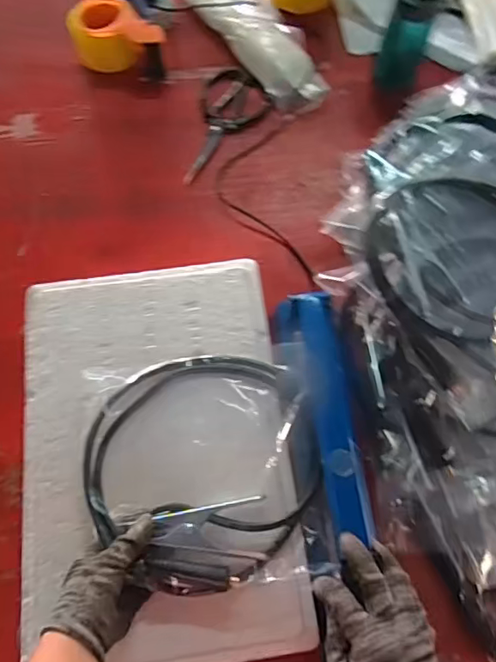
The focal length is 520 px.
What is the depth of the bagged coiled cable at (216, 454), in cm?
54.3
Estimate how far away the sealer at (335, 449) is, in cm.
56.2
